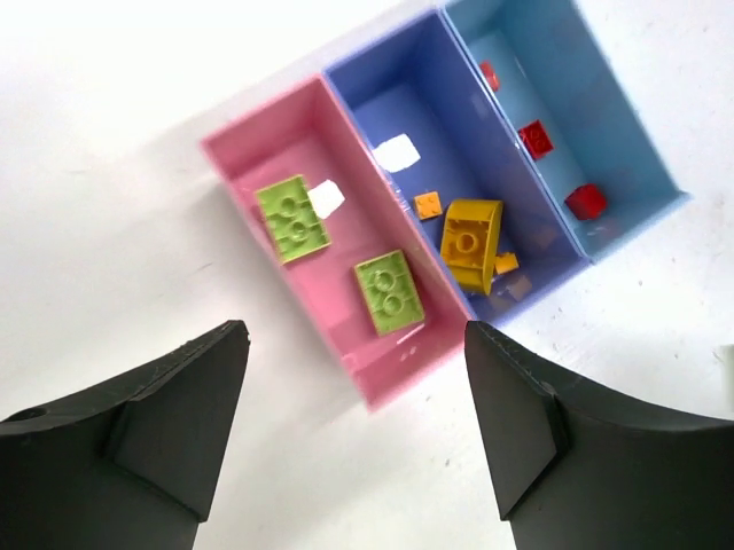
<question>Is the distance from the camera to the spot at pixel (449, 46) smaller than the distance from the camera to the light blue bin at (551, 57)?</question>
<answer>yes</answer>
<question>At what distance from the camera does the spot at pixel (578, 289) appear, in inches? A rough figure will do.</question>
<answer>It's about 13in away.</answer>
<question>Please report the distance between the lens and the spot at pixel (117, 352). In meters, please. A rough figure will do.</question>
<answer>I'd estimate 0.29m.</answer>
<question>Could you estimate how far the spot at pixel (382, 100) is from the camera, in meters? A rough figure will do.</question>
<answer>It's about 0.31m away.</answer>
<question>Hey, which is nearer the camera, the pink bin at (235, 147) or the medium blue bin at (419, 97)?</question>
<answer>The pink bin is closer.</answer>
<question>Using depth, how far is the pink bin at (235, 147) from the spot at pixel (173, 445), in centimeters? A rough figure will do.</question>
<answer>19cm</answer>
